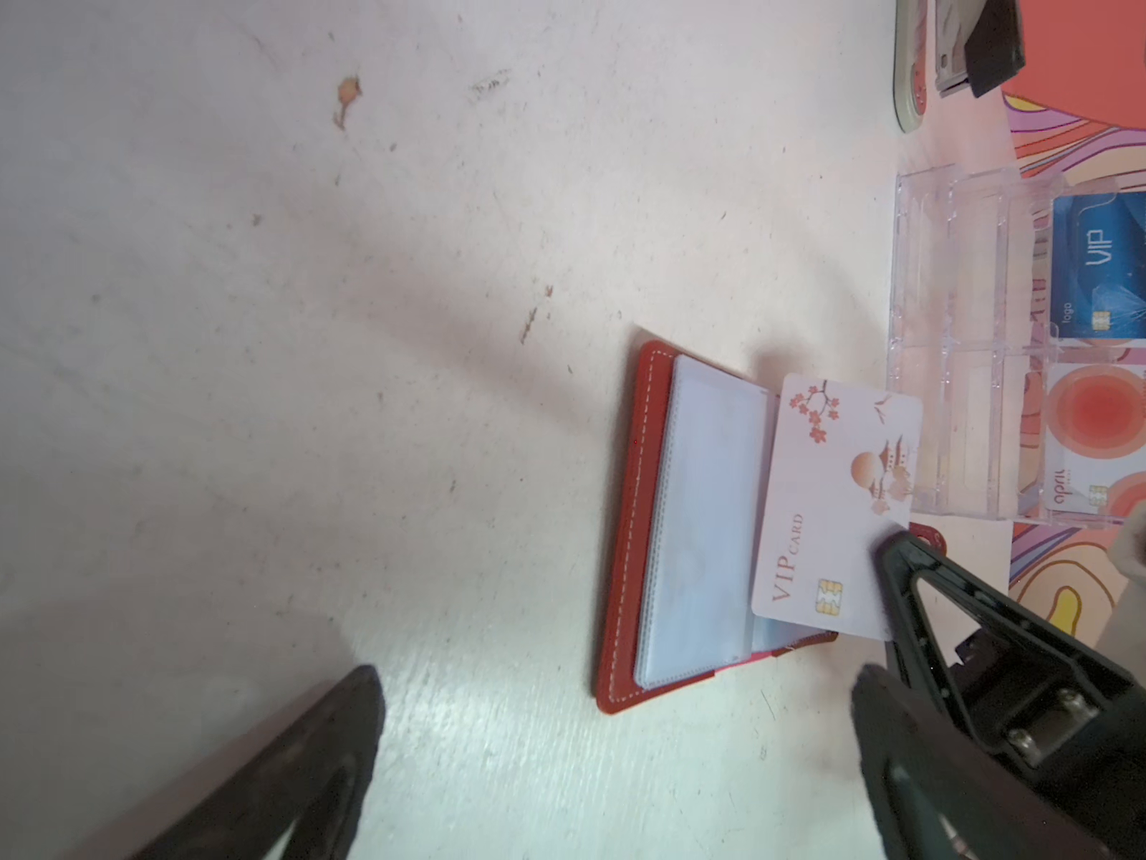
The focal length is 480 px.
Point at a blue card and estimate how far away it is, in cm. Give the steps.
Location: (1109, 260)
Edges: (1104, 339), (1108, 194)
Apparent span = √((1108 − 1104)² + (339 − 194)²) = 145 px
Physical span ≈ 8.3 cm
Distance = focal length × physical span / apparent span = 480 × 8.3 / 145 = 27.5 cm
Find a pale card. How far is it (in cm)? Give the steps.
Location: (831, 491)
Edges: (766, 497), (909, 518)
Apparent span = √((909 − 766)² + (518 − 497)²) = 145 px
Physical span ≈ 5.4 cm
Distance = focal length × physical span / apparent span = 480 × 5.4 / 145 = 17.9 cm
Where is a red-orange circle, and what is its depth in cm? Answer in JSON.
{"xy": [1101, 436], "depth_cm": 28.9}
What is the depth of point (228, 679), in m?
0.086
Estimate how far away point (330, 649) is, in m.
0.096
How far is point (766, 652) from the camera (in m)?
0.200
